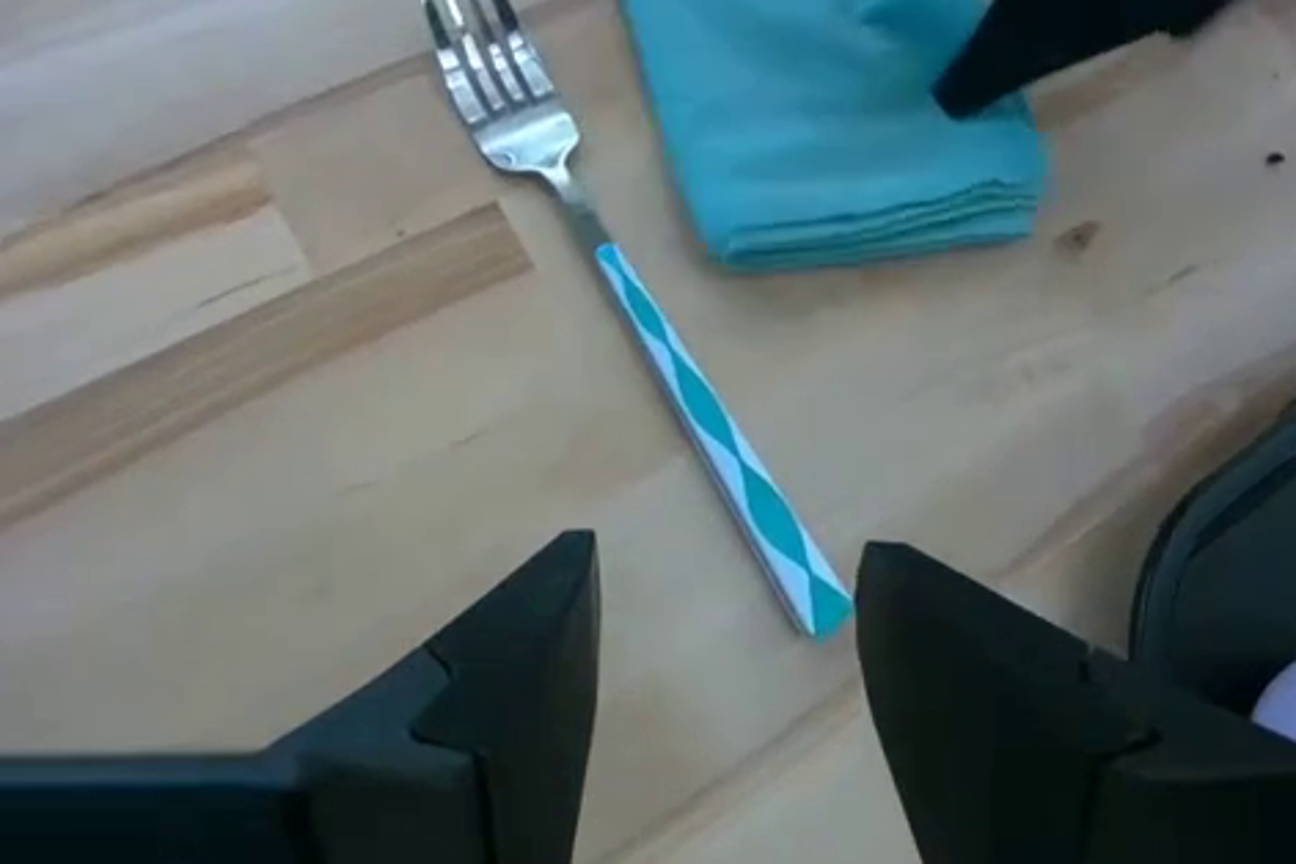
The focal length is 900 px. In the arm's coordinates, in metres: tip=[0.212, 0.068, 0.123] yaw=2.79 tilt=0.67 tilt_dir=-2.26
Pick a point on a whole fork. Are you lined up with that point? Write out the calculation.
Whole fork: pixel (703, 408)
Where the gripper would land if lowered vertically: (563, 624)
Gap right in the image ~ 0.035 m
Gap up in the image ~ 0.058 m
Image right, in the arm's axes = (cos(yaw), sin(yaw)) = (cos(2.79), sin(2.79)) = (-0.939, 0.344)
Image up, in the arm's axes = (-sin(yaw), cos(yaw)) = (-0.344, -0.939)
Move = gap right * image right + gap up * image up = 0.035 * (-0.939, 0.344) + 0.058 * (-0.344, -0.939) = (-0.053, -0.042) m
Goal = tip + move = (0.212, 0.068) + (-0.053, -0.042) = (0.159, 0.026) m
Distance to move = sqrt((-0.053)**2 + (-0.042)**2) = 0.068 m
Lined up (within 0.02 m)? 0.068 >= 0.02, so no
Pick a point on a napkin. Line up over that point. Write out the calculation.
Napkin: pixel (821, 92)
Where the gripper would land if lowered vertically: (563, 624)
Gap right in the image ~ 0.073 m
Gap up in the image ~ 0.158 m
Image right, in the arm's axes = (cos(yaw), sin(yaw)) = (cos(2.79), sin(2.79)) = (-0.939, 0.344)
Image up, in the arm's axes = (-sin(yaw), cos(yaw)) = (-0.344, -0.939)
Move = gap right * image right + gap up * image up = 0.073 * (-0.939, 0.344) + 0.158 * (-0.344, -0.939) = (-0.123, -0.123) m
Goal = tip + move = (0.212, 0.068) + (-0.123, -0.123) = (0.089, -0.055) m
Distance to move = sqrt((-0.123)**2 + (-0.123)**2) = 0.174 m
Lined up already (within 0.02 m)? 0.174 >= 0.02, so no
